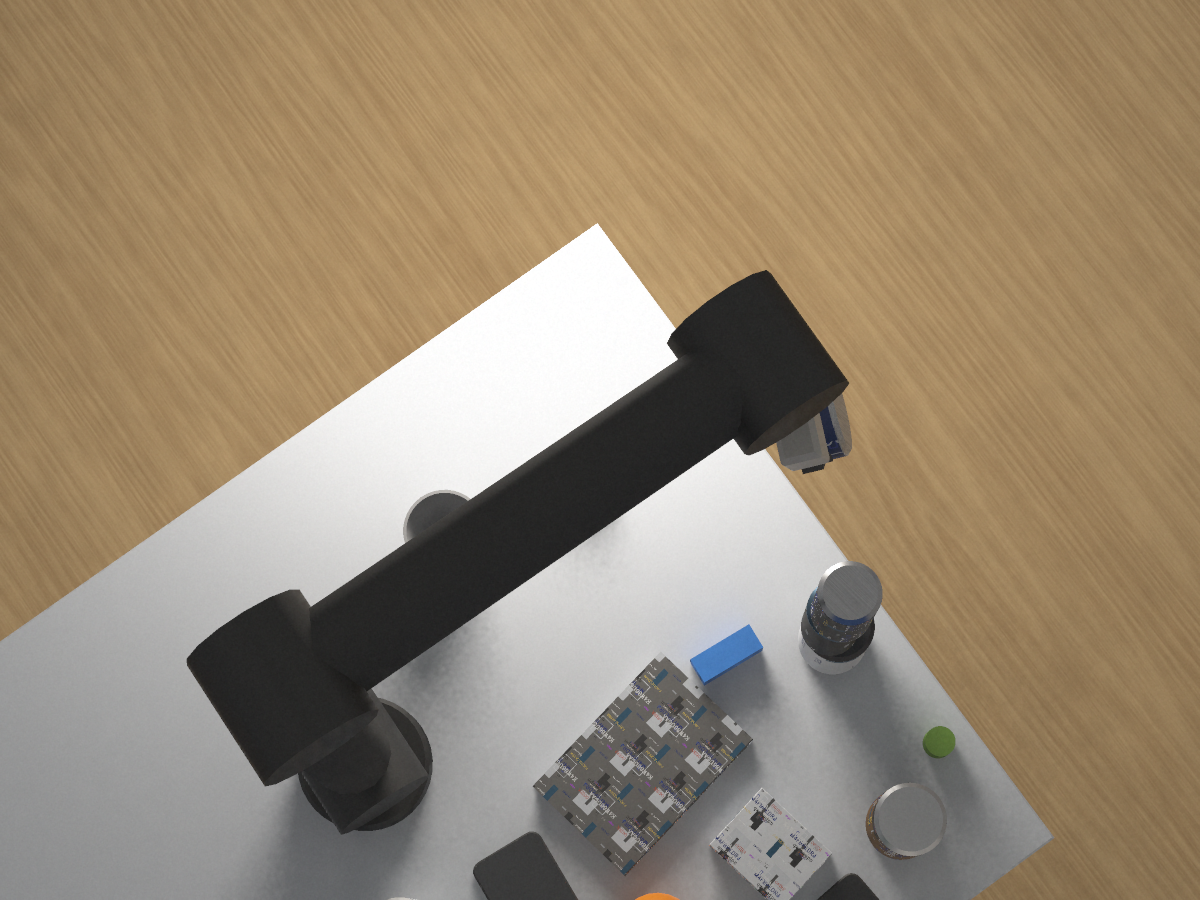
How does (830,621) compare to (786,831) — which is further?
(786,831)

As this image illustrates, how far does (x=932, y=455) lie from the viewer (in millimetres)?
3278

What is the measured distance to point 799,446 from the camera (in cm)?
203.8

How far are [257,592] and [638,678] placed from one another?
0.383m

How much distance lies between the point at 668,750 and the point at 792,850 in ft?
0.492

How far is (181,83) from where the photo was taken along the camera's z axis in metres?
3.409

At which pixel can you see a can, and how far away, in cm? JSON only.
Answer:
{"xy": [846, 601], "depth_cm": 207.5}

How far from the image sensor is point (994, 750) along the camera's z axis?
126.19 inches

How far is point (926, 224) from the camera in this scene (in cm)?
333.6

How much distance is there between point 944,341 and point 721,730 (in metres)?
1.022

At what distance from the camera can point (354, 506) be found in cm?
250.1

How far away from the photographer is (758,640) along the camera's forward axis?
7.974 ft

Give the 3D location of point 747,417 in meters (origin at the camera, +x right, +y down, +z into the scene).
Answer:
(0.110, -0.024, 1.900)

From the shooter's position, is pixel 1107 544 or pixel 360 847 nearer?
pixel 360 847

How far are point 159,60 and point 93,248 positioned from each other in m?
0.271

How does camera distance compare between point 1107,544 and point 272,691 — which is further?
point 1107,544

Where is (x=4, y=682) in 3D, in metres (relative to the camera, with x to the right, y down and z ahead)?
(-0.580, 0.226, 2.481)

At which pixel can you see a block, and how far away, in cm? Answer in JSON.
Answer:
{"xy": [726, 654], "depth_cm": 242.9}

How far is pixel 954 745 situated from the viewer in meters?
2.409
